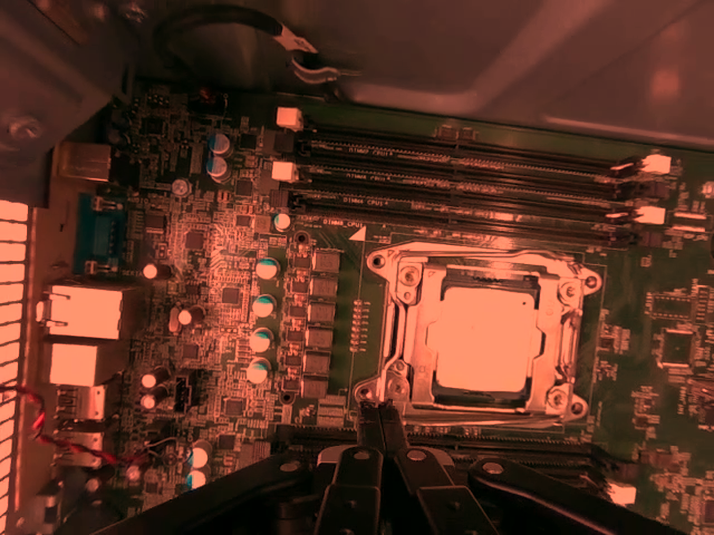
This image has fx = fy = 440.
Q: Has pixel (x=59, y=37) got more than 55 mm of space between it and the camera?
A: Yep
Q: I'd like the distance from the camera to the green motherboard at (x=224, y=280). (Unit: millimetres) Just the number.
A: 183
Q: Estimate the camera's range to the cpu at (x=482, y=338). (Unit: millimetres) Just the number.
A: 184
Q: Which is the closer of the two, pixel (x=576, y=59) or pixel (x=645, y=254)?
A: pixel (x=576, y=59)
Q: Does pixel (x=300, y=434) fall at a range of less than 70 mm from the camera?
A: Nope
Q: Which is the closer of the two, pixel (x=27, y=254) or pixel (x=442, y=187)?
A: pixel (x=27, y=254)
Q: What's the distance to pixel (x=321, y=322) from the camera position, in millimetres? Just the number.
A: 183
